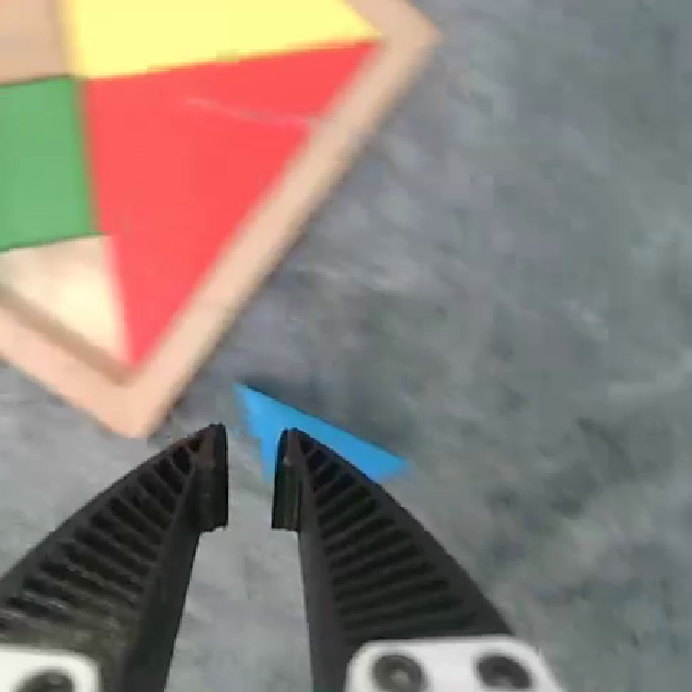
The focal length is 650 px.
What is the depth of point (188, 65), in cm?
15.0
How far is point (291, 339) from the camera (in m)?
0.166
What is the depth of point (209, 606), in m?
0.171
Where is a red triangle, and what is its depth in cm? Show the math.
Position in the image: (191, 143)
Opposite edges: (88, 82), (256, 205)
Span in pixels = √((256 - 88)² + (205 - 82)²) = 208 px
Physical span ≈ 4.7 cm
Depth = focal length × physical span / span in pixels = 650 × 4.7 / 208 = 14.7 cm
